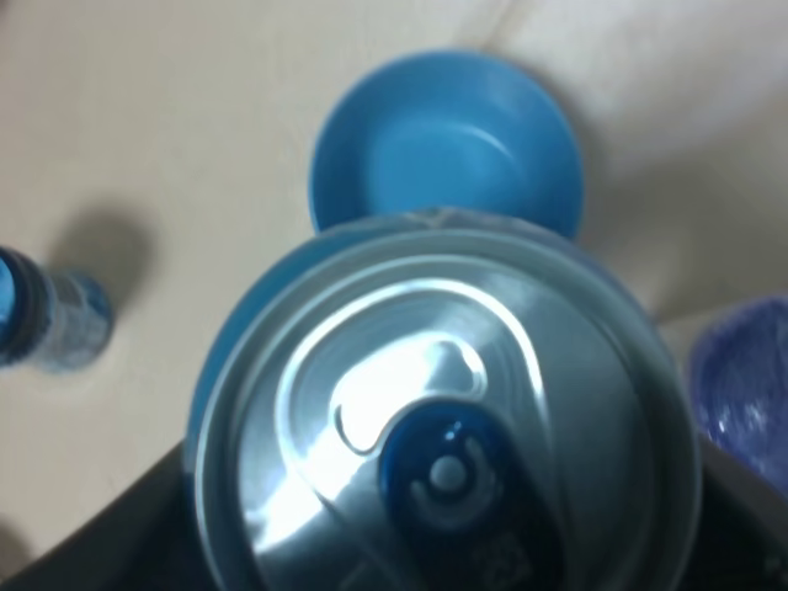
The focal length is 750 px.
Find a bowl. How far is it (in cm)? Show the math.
Pixel: (446, 138)
Endpoints: (318, 139), (576, 147)
Apparent size = sqrt((576 - 318)^2 + (147 - 139)^2) = 258 px
Actual size: about 11.4 cm
Distance from the camera = focal length * actual size / apparent size = 750 * 11.4 / 258 = 33.1 cm
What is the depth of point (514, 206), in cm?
34.8
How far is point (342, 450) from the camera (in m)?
0.087
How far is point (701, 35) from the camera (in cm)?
36.1
